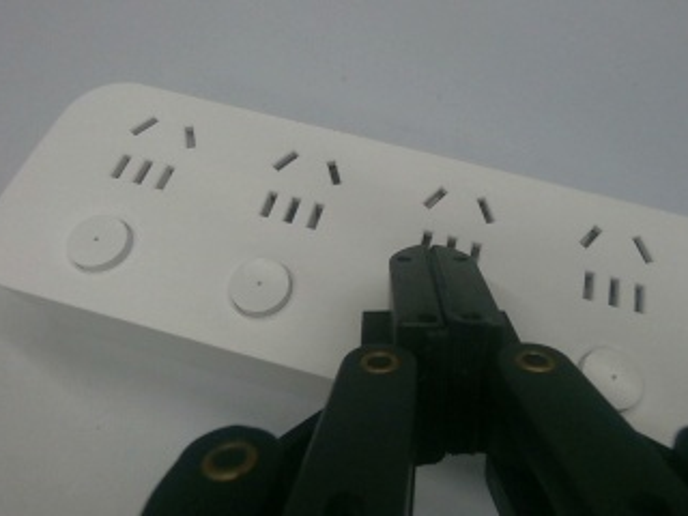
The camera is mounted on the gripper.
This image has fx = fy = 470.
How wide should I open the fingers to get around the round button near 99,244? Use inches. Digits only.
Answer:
0.6
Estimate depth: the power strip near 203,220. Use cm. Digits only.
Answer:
11.7
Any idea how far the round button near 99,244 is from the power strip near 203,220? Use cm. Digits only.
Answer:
2.4
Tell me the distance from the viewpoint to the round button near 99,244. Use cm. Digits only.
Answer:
11.1
